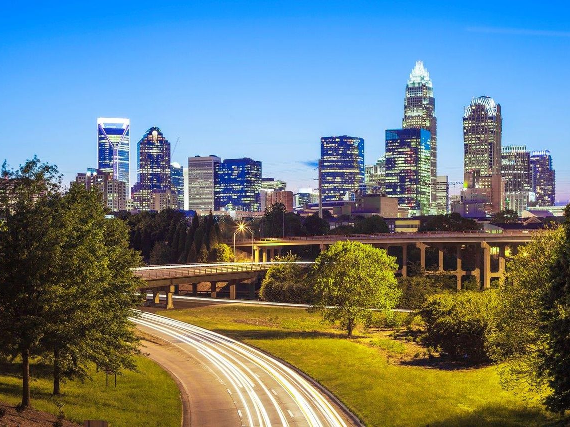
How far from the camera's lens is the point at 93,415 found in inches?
1509

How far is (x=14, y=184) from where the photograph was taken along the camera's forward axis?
34358 millimetres

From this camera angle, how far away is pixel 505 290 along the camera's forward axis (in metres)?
47.1

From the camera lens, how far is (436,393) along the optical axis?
4606 centimetres

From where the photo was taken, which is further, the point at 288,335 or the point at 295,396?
the point at 288,335

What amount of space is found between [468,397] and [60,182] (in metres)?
29.1

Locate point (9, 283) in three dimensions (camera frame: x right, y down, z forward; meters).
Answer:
(-13.40, 3.39, 33.08)

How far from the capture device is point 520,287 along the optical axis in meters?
41.6

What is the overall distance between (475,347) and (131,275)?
96.7 feet

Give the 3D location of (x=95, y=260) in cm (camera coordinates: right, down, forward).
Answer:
(-1017, 253, 3650)

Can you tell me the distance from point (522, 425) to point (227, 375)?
2260cm

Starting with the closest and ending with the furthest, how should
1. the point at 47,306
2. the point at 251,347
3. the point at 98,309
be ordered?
1. the point at 47,306
2. the point at 98,309
3. the point at 251,347

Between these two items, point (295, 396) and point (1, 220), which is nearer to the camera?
point (1, 220)

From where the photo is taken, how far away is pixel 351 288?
233ft

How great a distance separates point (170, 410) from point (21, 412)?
10.4m

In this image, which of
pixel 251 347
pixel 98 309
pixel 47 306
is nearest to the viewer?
pixel 47 306

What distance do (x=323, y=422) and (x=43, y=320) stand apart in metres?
17.1

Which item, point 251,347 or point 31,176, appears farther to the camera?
point 251,347

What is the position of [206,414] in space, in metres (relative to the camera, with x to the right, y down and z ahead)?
(-4.74, 12.20, 41.27)

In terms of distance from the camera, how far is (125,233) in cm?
4807

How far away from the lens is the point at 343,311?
71.7 metres

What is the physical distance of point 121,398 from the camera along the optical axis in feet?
142

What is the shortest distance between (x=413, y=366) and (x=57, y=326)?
32613 millimetres
